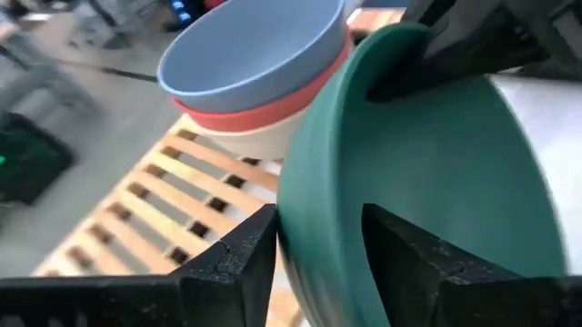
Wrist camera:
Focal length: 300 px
1. What up/down adjustment of the end effector, in its own frame, centers it on the bowl at (261, 44)? Answer in centimeters. Answer in a sentence.
That's 6.9 centimetres up, gripper frame.
2. do i go right to grab the bowl at (261, 44)? Answer yes or no.
no
3. Along the approach direction, how far must the gripper still advance to reach the bowl at (261, 44)? Answer in centimeters. Tell me briefly.
Roughly 20.7 centimetres ahead of the tips.
